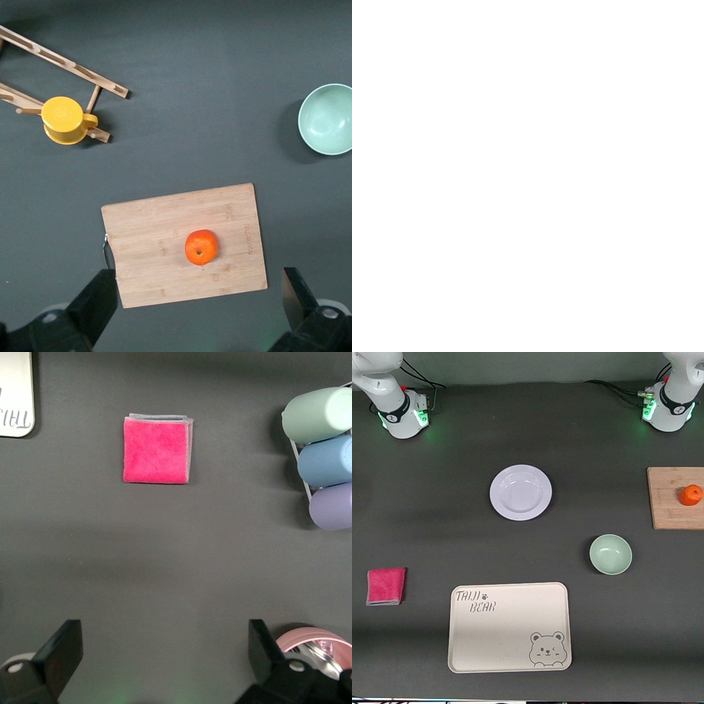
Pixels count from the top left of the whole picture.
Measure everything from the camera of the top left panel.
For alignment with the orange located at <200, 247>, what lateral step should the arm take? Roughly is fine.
Looks like 1 in to the left.
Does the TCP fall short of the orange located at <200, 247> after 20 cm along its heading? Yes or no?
Yes
